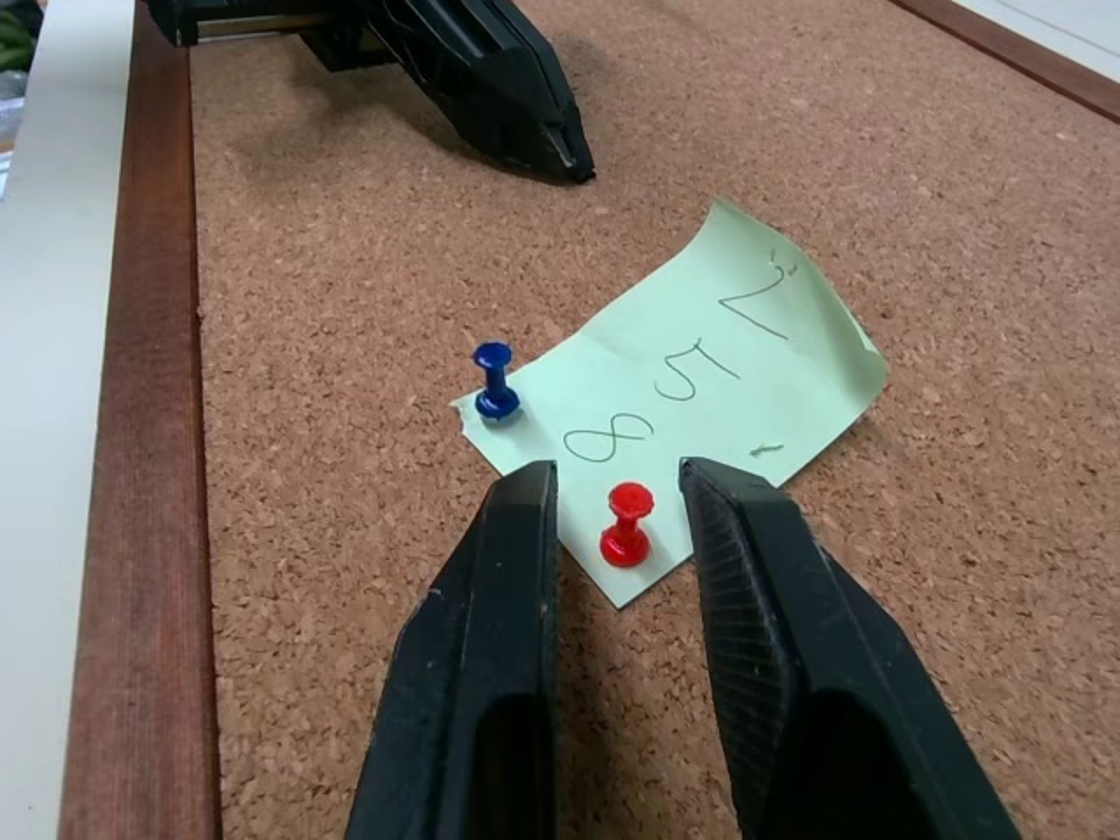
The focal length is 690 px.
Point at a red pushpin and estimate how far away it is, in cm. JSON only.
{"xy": [625, 518], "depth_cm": 10.5}
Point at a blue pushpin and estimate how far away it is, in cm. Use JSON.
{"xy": [494, 378], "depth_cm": 12.2}
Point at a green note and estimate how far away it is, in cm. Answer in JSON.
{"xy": [700, 391], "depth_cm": 13.2}
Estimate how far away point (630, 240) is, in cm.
16.5
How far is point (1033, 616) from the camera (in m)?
0.103
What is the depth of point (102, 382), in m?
0.136
